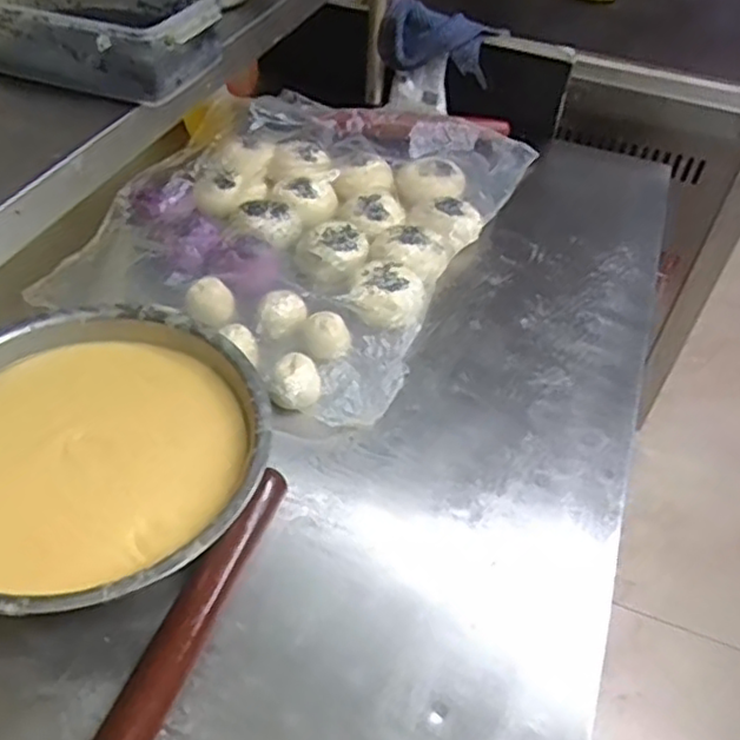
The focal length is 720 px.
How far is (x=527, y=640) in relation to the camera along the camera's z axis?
615mm

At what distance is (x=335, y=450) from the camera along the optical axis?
733 mm

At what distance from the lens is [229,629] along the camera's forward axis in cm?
60.0

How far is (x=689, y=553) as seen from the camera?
1.605 metres

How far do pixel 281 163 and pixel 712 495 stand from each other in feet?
4.377

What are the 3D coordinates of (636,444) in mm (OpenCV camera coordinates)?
(688, 193, 1872)

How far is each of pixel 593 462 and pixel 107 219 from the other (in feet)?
2.242

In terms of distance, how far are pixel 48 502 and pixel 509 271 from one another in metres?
0.624

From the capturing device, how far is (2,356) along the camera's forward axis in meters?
0.685

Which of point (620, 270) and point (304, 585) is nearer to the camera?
point (304, 585)

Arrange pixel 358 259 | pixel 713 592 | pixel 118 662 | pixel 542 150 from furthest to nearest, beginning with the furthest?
pixel 713 592, pixel 542 150, pixel 358 259, pixel 118 662

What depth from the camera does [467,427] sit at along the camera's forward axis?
0.776 metres

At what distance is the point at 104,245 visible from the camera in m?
0.944

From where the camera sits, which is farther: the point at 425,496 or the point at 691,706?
the point at 691,706

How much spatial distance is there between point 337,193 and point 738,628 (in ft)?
3.930

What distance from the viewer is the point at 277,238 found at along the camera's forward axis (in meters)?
0.943

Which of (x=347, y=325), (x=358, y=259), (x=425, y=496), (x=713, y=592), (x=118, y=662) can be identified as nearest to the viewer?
(x=118, y=662)

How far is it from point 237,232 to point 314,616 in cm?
51.0

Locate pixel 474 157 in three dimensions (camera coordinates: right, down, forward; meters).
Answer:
(0.171, -0.349, 1.176)

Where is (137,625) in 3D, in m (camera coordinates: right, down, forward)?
(-0.194, 0.212, 0.599)

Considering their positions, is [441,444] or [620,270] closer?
[441,444]

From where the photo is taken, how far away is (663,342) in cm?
158.2

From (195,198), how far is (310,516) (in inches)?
21.19
